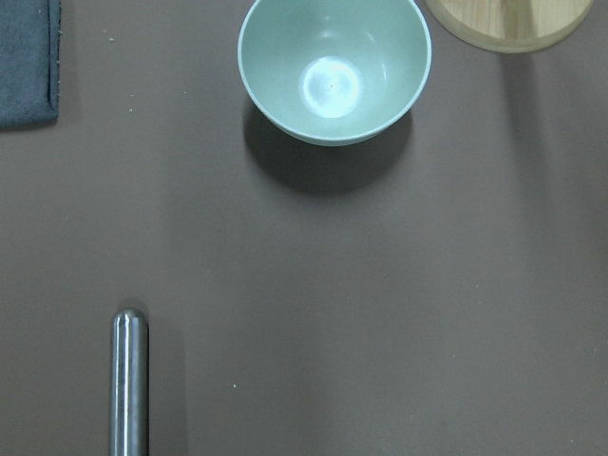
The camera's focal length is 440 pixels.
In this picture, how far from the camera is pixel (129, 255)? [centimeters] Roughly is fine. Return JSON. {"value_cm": 34}
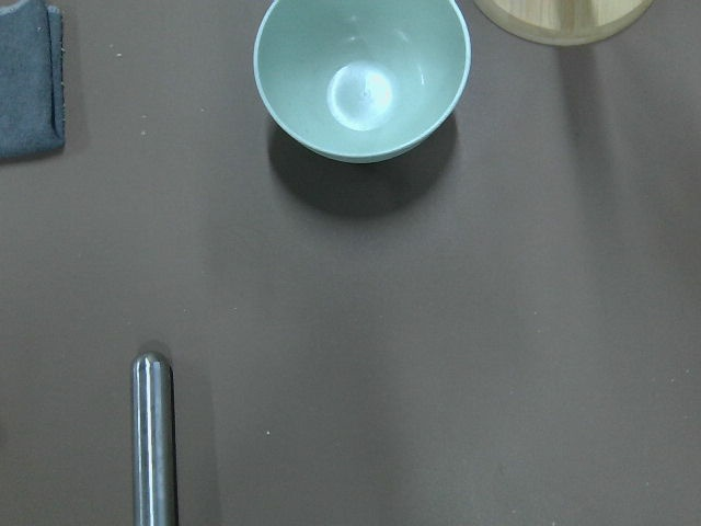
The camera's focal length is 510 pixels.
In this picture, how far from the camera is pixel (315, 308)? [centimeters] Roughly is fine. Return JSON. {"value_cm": 34}
